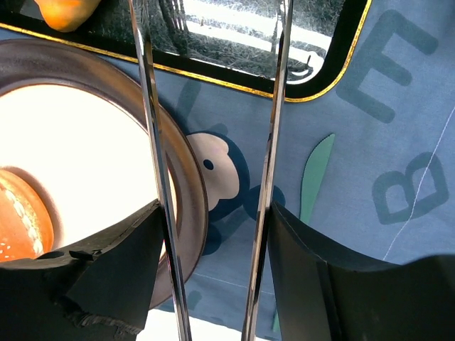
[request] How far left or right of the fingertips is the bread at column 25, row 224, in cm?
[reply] 14.5 cm to the left
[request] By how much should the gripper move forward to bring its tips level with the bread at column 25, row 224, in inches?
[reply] 0.7 in
